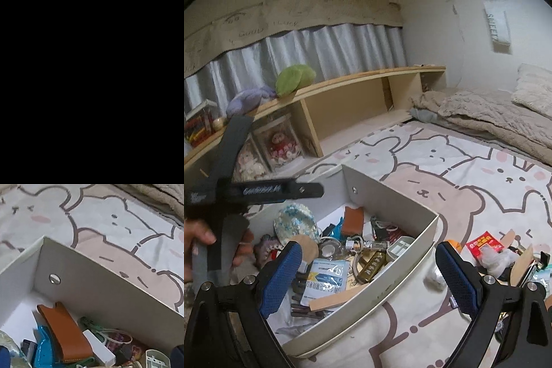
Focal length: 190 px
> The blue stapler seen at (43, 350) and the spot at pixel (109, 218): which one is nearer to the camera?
the blue stapler seen at (43, 350)
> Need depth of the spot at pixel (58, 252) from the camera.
25.0 cm
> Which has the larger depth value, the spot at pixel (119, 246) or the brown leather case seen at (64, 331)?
the spot at pixel (119, 246)
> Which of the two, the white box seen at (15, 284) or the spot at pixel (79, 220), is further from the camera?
the spot at pixel (79, 220)
